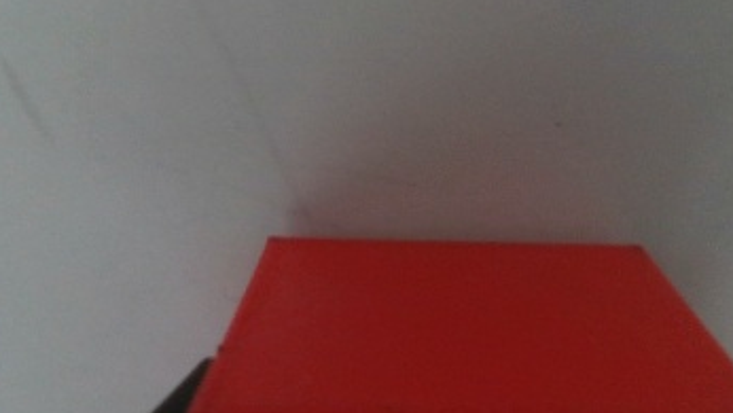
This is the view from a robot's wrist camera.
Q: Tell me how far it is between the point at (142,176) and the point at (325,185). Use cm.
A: about 2.3 centimetres
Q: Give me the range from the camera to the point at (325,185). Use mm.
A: about 122 millimetres
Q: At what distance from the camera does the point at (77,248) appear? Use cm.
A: about 12.2 centimetres
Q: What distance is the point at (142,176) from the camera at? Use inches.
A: about 4.8 inches
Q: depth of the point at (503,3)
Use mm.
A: about 120 millimetres
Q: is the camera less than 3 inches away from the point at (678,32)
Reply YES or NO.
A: NO
